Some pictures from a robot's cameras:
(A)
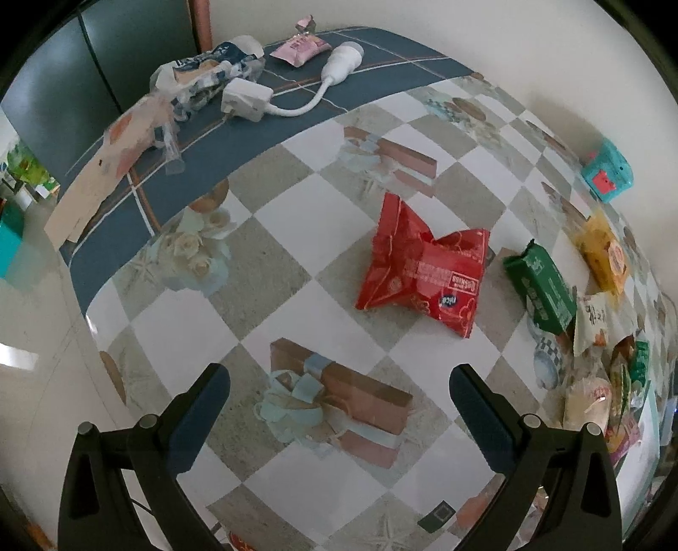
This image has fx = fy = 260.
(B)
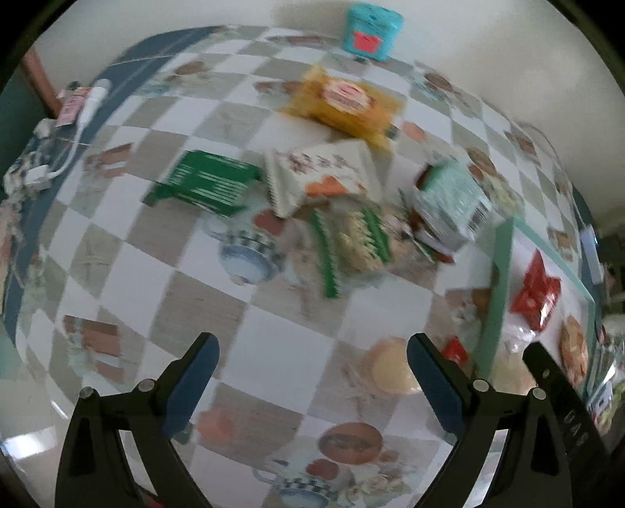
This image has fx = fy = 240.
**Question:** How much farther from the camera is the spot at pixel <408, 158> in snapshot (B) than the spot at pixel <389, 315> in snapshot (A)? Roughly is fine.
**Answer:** 5 cm

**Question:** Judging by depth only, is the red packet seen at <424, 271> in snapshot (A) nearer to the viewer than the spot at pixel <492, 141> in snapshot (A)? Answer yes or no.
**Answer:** Yes

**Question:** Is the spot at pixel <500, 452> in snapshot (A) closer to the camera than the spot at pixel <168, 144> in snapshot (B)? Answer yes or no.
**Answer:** Yes

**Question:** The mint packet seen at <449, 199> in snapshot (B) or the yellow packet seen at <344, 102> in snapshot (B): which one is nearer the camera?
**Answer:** The mint packet

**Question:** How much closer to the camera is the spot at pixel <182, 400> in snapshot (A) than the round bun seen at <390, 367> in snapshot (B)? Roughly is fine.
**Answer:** 9 cm

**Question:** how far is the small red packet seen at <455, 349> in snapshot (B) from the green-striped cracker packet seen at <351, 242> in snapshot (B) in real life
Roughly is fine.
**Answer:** 13 cm

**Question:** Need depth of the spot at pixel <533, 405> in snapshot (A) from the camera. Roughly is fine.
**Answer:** 15 cm

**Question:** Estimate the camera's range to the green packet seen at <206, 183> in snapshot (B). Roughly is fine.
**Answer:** 16 cm

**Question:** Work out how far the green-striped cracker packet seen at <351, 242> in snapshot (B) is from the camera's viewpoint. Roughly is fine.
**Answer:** 16 cm

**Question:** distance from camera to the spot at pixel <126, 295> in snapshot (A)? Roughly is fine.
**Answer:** 15 cm

